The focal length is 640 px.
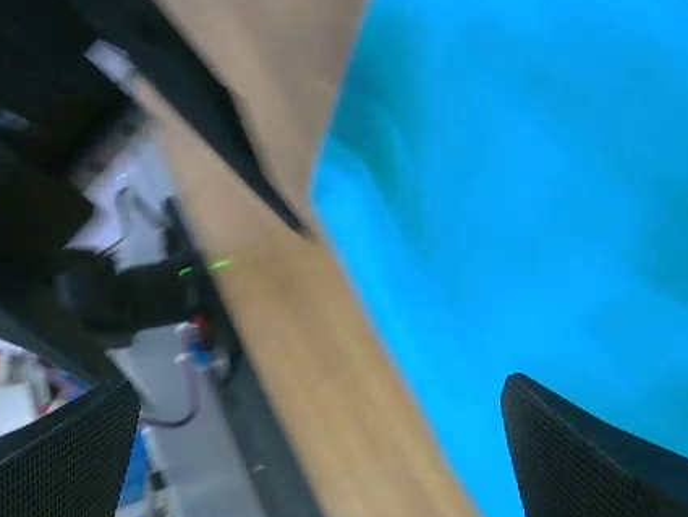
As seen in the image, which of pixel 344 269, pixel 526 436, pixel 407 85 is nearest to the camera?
pixel 526 436

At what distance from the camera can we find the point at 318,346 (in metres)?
0.40

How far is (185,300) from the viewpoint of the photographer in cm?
58.2

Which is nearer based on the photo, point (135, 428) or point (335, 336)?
point (135, 428)

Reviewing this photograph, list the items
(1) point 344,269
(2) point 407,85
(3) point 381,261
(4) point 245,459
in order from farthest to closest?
1. (4) point 245,459
2. (1) point 344,269
3. (3) point 381,261
4. (2) point 407,85

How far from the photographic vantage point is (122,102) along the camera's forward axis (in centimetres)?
24.9

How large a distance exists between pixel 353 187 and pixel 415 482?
0.15 m

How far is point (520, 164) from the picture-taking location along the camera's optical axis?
0.22 m

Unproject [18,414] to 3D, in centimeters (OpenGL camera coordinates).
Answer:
(-104.2, -49.7, -199.9)

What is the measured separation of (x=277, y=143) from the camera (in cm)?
39.4

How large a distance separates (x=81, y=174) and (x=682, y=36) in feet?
0.68

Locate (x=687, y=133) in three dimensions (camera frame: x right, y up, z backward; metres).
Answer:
(0.091, 0.033, -0.171)

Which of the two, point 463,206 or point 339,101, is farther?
point 339,101

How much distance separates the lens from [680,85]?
0.17m

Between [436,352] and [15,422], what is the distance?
2.06 meters

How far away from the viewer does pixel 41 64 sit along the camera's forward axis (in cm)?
22.4

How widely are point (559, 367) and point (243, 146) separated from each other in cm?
13.2

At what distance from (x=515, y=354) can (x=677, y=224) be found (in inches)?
3.25

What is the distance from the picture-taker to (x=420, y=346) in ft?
0.97

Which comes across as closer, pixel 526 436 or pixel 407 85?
pixel 526 436

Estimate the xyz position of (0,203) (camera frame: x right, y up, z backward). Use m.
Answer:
(-0.127, 0.020, -0.236)

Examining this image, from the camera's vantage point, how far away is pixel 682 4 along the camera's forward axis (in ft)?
0.55

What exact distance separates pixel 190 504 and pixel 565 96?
0.75 metres
